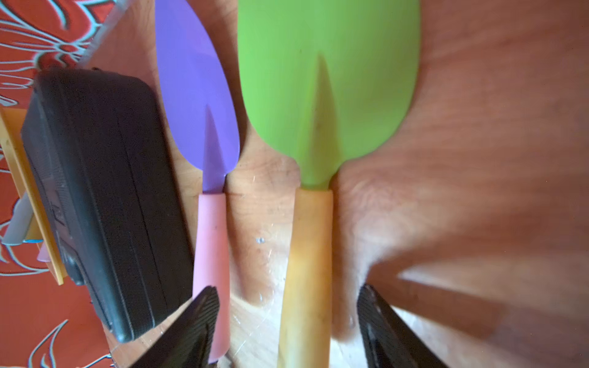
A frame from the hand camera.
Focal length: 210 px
(1) To drag the purple shovel at (194, 95) across to the black case at (95, 191), does it go up or down in the image?
1: down 2: up
Solution: 1
(2) Can you tell if the green shovel at (325, 80) is to the left of your hand?
1: Yes 2: No
Solution: 2
(3) Taking the green shovel at (325, 80) as the fixed target, in which direction, right or left, must the black case at (95, 191) travel within the frame?
1: left 2: right
Solution: 2
(4) Camera stays still; the purple shovel at (194, 95) moves. Right or left to be horizontally centred?
1: left 2: right
Solution: 2
